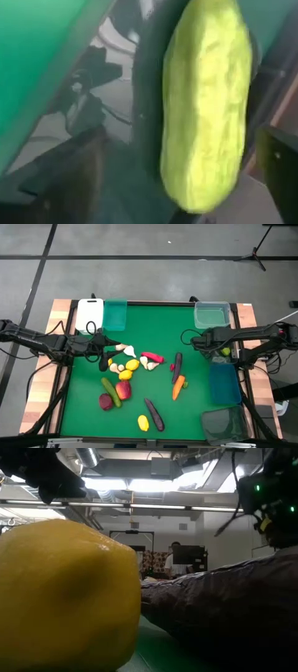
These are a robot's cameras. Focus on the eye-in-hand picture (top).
gripper-frame up/down to the green cucumber at 206,98 - Up 0.3 cm
the green cucumber at 206,98 lateral side - Right
the green cucumber at 206,98 distance along gripper axis - 3.1 cm
